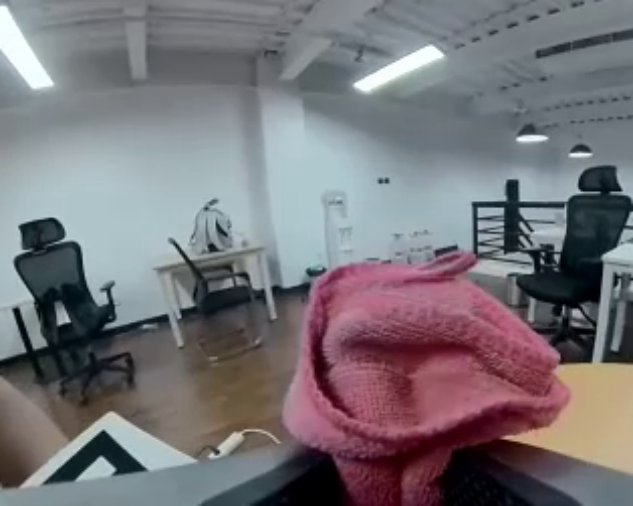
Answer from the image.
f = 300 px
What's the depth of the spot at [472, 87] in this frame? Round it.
4.5 meters
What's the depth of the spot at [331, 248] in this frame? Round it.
4.3 meters
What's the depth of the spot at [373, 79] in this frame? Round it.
3.1 meters
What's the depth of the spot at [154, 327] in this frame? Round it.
3.5 meters
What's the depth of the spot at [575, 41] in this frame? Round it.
2.2 meters
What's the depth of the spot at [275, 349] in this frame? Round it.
2.5 meters
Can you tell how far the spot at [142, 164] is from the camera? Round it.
3.3 meters
